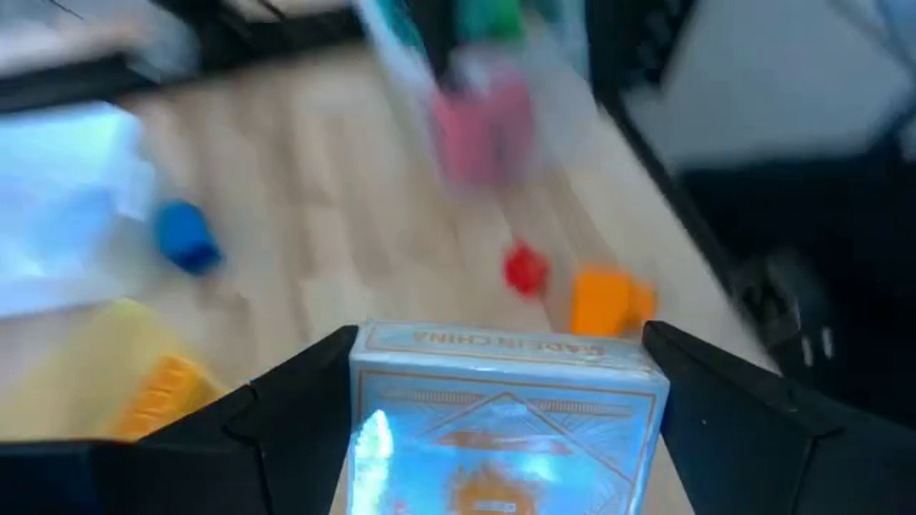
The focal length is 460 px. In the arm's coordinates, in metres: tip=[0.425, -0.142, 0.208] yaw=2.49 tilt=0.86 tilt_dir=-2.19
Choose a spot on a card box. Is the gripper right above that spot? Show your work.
Card box: at (510, 428)
Spot straight below the gripper: (504, 342)
Offset right in the image ≈ 0.000 m
Offset up in the image ≈ -0.021 m
Image right, in the arm's axes = (cos(yaw), sin(yaw)) = (cos(2.49), sin(2.49)) = (-0.795, 0.606)
Image up, in the arm's axes = (-sin(yaw), cos(yaw)) = (-0.606, -0.795)
Move = offset right × image right + offset up × image up = 0.000 × (-0.795, 0.606) + (-0.021) × (-0.606, -0.795) = (0.013, 0.017) m
New position = tip + move = (0.425, -0.142) + (0.013, 0.017) = (0.438, -0.125) m
Length of the move = √(0.013² + 0.017²) = 0.021 m
Lined up (within 0.02 m)? 0.021 ≥ 0.02, so no
